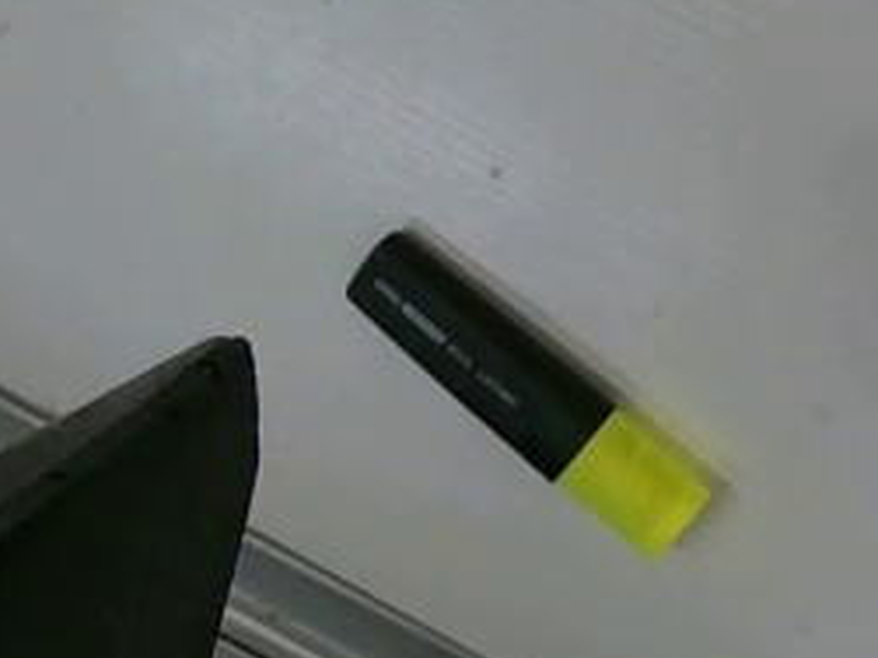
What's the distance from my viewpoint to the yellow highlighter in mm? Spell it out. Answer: Three hundred forty-two millimetres.
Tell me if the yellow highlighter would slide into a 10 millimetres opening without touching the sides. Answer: No.
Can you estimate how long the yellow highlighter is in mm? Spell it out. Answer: One hundred four millimetres.
